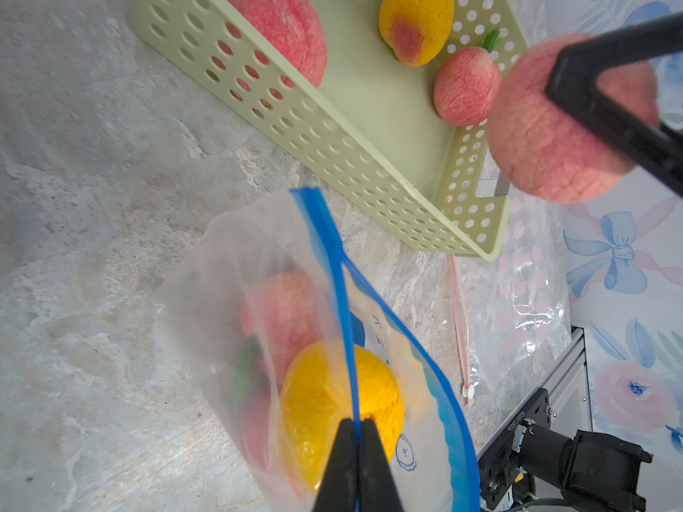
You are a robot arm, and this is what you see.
Measured point to point, the mottled marble tabletop at (x=51, y=196) and the point at (x=646, y=433) are 89.7 cm apart.
The estimated depth of the point at (x=181, y=207) from the camera is 19.3 cm.
The photo places the pale green perforated basket at (x=354, y=140) at a depth of 17.2 cm.
Straight-line distance, the pale green perforated basket at (x=354, y=140) to the point at (x=404, y=105): 16.2 cm.
Looking through the camera, the point at (x=580, y=214) is about 54.6 cm away.
The 3D distance between the point at (x=230, y=40) and the point at (x=580, y=214) comes to 64.7 cm.
